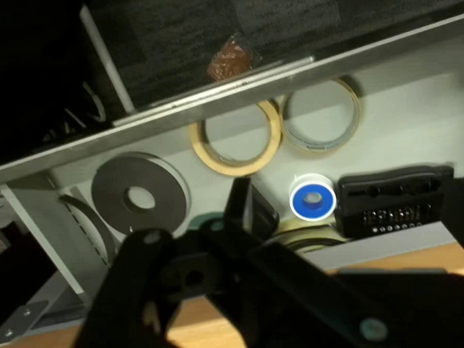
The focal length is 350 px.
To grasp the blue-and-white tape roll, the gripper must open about 5.3 centimetres.
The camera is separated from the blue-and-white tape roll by 41.7 centimetres.
